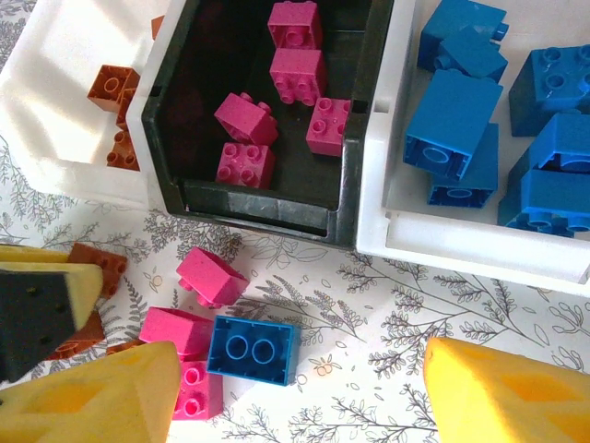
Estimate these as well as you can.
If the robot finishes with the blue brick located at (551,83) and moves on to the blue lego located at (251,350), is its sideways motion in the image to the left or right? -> left
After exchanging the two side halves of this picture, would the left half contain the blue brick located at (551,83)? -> yes
